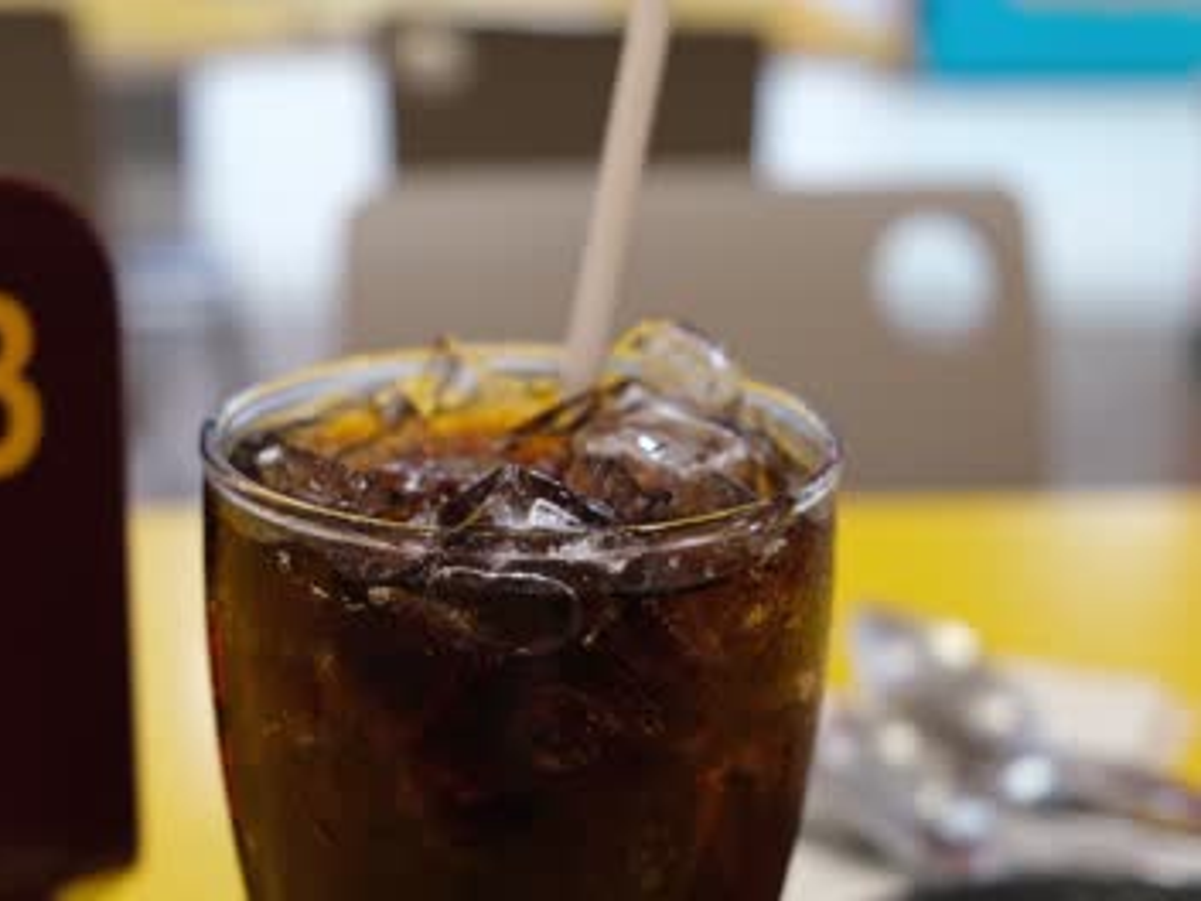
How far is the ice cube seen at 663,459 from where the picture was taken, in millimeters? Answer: I'd say 397 mm.
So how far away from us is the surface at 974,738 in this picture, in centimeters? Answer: About 51.4 cm.
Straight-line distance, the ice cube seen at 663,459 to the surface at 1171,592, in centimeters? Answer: Somewhere around 22.9 cm.
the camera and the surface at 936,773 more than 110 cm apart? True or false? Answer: False.
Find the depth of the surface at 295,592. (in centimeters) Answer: 38.3 cm.
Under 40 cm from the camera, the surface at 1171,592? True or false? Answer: False.
